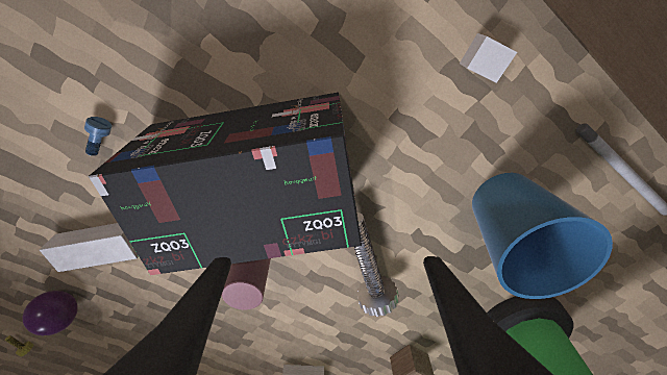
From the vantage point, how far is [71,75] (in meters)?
0.226

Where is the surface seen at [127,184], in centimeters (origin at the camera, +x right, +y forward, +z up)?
(-11.1, 18.2, 0.1)

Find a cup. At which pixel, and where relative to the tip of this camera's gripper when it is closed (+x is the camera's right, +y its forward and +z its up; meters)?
(543,250), offset (0.165, 0.118, -0.017)

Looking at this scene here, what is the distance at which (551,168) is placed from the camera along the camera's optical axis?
272 mm

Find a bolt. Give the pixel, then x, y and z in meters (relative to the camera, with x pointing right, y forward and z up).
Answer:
(375, 291), at (0.038, 0.305, -0.093)

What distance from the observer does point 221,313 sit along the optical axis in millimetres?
354

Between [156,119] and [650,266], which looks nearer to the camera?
[156,119]

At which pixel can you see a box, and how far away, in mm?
[235,185], 184 mm

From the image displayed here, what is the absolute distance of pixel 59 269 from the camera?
0.947 ft

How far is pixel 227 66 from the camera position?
226 millimetres

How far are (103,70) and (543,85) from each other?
301mm

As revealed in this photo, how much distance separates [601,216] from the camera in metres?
0.299

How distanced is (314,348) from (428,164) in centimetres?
25.7

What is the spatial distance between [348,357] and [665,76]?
4.660 ft

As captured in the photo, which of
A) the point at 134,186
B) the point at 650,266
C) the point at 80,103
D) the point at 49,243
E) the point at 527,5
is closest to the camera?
the point at 134,186

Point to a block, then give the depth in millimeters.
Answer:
(488, 57), 213 millimeters

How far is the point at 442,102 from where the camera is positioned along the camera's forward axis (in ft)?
0.794

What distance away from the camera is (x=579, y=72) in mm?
233

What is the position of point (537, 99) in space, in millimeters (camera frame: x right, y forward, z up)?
(146, 242, 63)

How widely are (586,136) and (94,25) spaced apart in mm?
345

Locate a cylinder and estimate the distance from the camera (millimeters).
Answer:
[246,283], 254 millimeters

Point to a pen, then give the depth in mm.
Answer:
(621,167), 264 mm

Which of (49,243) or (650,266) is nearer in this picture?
(49,243)
